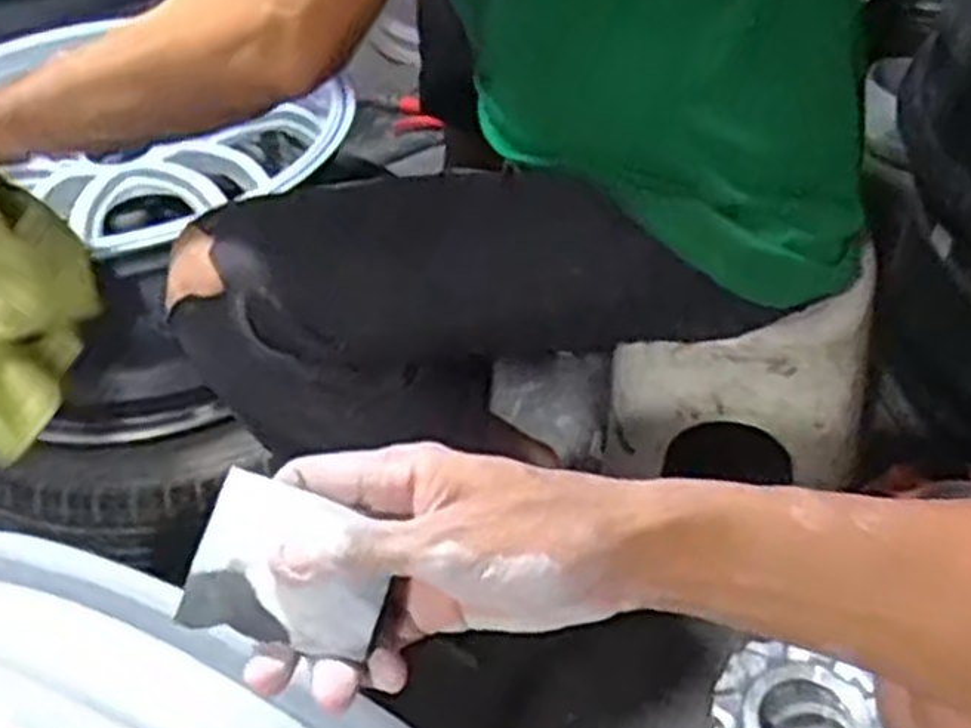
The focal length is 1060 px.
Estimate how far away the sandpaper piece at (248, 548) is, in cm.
36.8
